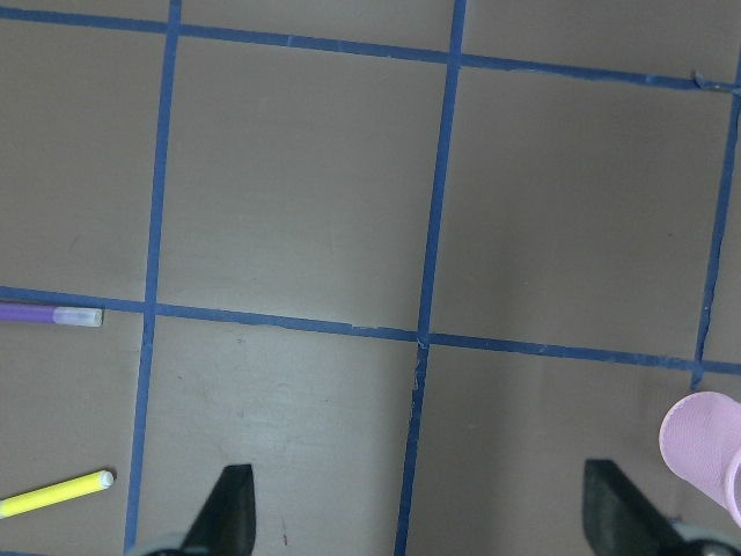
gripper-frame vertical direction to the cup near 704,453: down
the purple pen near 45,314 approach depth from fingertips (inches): 12
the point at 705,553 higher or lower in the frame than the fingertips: lower
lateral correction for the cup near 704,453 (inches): 10 right
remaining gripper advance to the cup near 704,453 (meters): 0.26
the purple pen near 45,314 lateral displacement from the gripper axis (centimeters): 30 left
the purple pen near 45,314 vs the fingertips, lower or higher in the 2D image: higher
